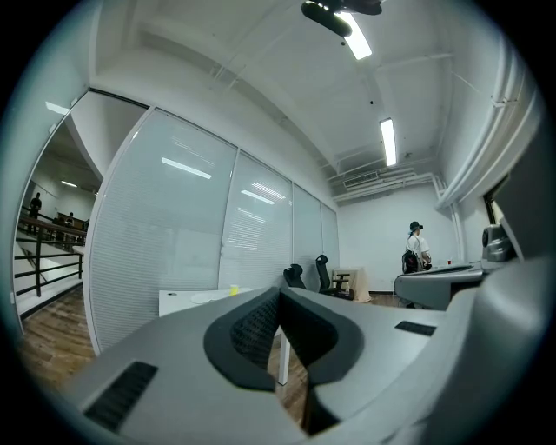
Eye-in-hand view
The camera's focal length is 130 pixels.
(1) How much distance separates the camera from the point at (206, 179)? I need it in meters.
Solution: 1.12 m
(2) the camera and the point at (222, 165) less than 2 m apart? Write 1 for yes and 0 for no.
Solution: 1
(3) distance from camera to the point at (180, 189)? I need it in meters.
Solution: 0.93 m
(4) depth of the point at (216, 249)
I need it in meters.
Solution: 1.10 m
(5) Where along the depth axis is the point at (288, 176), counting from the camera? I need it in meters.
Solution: 2.10 m
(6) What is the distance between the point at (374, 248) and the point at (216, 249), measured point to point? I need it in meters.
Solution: 3.44 m
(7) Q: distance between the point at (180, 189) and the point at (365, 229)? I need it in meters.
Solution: 3.80 m
